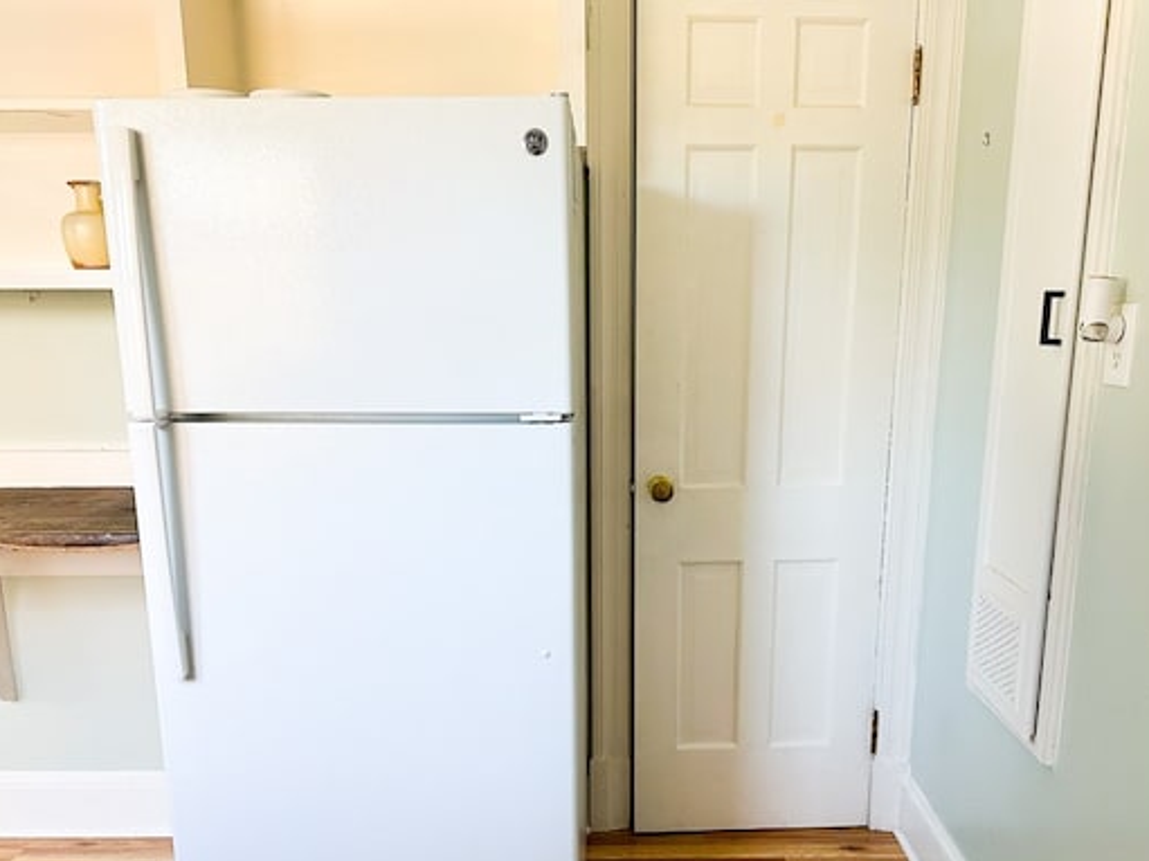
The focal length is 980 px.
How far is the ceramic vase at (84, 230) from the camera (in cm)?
211.2
